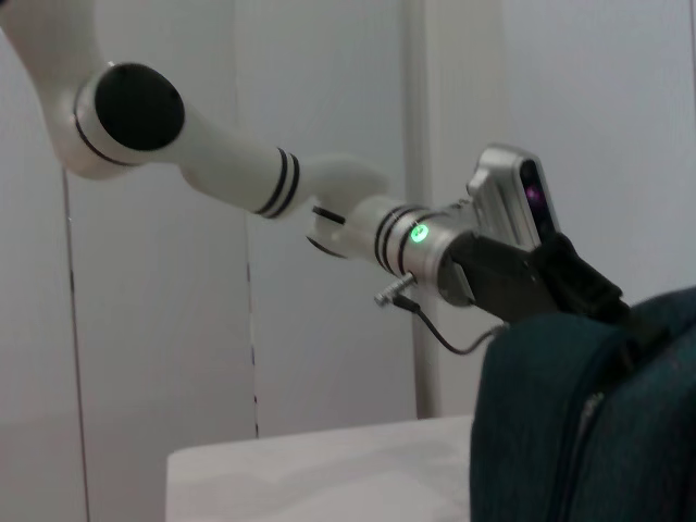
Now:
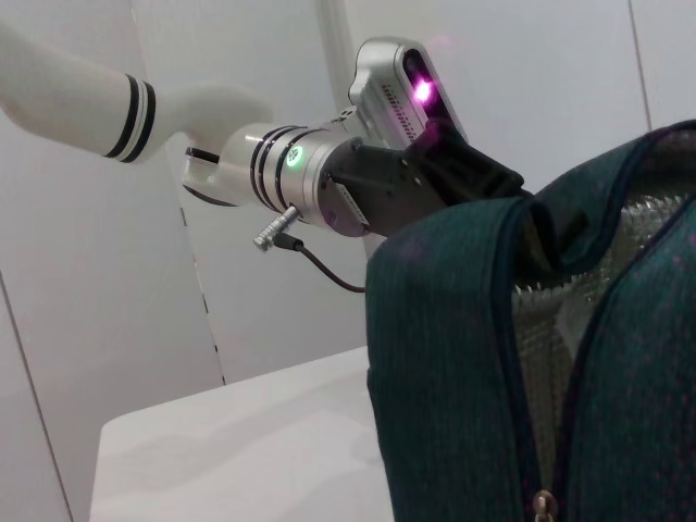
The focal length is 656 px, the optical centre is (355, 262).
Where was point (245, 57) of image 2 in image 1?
[328, 134]
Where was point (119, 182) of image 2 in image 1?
[195, 230]
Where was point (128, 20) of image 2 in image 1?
[230, 88]
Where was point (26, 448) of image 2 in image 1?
[63, 468]
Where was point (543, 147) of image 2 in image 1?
[603, 259]
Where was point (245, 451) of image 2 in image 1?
[305, 499]
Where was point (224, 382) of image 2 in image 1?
[259, 432]
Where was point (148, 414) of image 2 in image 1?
[213, 451]
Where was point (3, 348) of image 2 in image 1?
[62, 369]
